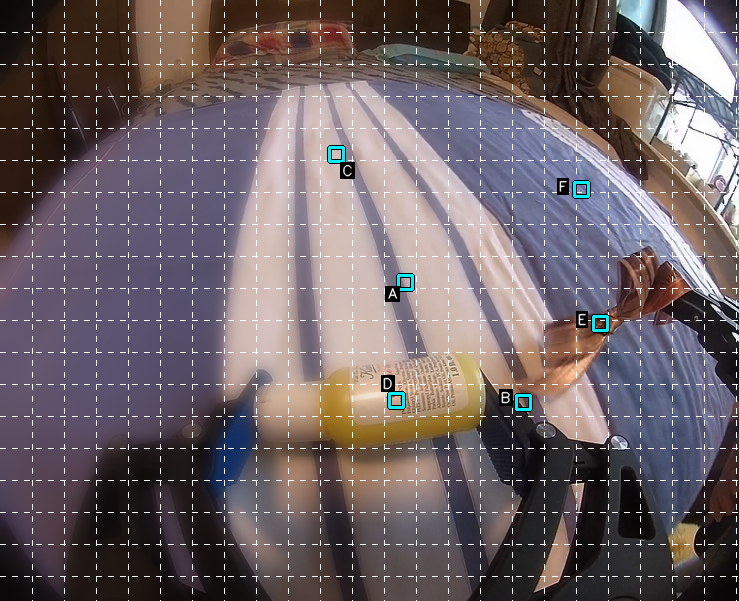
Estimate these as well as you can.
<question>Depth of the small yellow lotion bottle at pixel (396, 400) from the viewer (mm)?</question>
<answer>86 mm.</answer>
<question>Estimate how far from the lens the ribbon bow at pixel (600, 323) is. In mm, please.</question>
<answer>119 mm.</answer>
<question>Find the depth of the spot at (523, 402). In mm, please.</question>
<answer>125 mm.</answer>
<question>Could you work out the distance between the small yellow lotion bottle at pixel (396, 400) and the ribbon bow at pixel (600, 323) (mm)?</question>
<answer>125 mm.</answer>
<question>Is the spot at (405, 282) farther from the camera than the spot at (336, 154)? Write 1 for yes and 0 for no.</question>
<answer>0</answer>
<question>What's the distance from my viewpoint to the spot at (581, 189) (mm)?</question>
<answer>312 mm.</answer>
